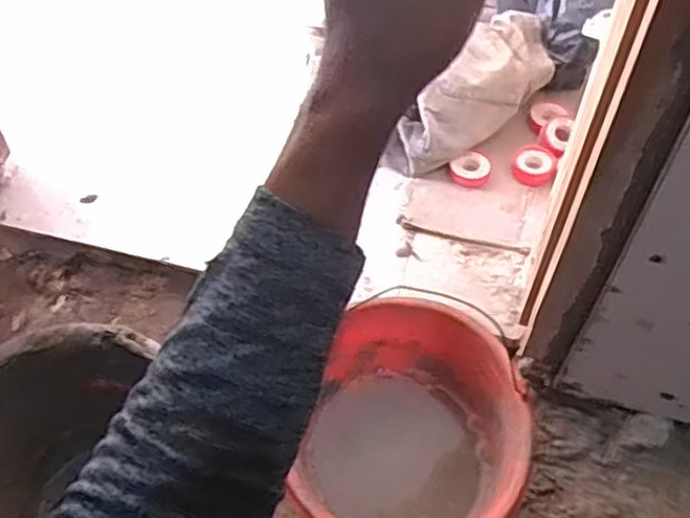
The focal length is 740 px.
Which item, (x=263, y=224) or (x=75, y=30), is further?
(x=75, y=30)

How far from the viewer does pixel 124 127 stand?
3.800 feet

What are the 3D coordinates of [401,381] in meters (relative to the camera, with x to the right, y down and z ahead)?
(0.061, 0.132, 0.792)

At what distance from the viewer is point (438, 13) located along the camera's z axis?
275 millimetres

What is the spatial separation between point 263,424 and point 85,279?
718 millimetres

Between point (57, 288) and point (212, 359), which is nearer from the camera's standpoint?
point (212, 359)

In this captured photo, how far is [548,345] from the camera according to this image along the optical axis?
77.2 centimetres

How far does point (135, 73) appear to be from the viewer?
1.16 metres

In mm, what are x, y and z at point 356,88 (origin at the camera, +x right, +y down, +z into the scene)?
(5, -67, 287)

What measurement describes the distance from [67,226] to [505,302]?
22.70 inches

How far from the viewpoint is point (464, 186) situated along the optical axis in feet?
3.24

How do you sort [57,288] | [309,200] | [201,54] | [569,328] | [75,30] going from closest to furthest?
1. [309,200]
2. [569,328]
3. [57,288]
4. [75,30]
5. [201,54]

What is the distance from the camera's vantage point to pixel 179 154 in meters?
1.24

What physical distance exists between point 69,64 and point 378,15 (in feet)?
2.97

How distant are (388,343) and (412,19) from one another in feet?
1.77

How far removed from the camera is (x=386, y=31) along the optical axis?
27.8 centimetres

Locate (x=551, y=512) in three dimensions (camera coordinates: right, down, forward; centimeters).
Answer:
(21.9, 26.9, 78.2)

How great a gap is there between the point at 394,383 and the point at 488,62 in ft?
1.55

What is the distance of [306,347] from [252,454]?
0.05 metres

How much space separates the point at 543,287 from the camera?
2.413 ft

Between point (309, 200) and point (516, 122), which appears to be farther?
point (516, 122)

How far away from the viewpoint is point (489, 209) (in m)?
0.96

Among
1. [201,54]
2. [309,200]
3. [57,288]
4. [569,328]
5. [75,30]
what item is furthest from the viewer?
[201,54]
